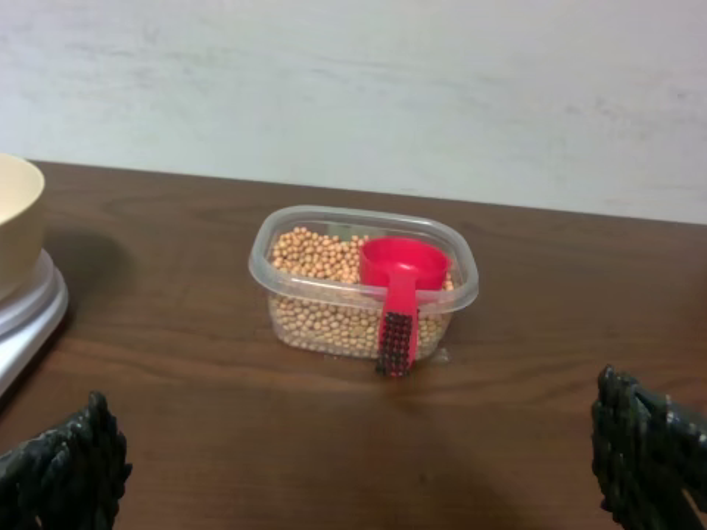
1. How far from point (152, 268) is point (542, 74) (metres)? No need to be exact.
roughly 0.47 metres
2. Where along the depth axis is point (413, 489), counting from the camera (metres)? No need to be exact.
roughly 0.27 metres
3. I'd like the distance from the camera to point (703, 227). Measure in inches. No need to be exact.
roughly 25 inches
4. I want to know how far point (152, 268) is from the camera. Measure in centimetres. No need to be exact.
roughly 42 centimetres
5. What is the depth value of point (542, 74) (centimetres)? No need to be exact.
roughly 54 centimetres
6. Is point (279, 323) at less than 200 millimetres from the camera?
no
